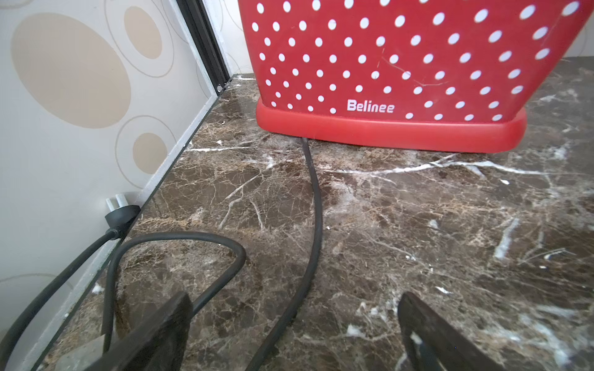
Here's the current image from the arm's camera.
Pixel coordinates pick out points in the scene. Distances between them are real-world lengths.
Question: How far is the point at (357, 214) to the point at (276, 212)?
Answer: 7.7 cm.

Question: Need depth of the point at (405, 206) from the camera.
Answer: 18.9 cm.

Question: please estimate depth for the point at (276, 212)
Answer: 20.4 cm.

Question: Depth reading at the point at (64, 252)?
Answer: 21.9 cm.

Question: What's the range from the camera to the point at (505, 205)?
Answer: 17.6 cm.

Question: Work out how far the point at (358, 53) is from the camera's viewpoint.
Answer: 16.8 cm.

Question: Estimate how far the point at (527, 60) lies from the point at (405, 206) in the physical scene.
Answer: 12.5 cm.

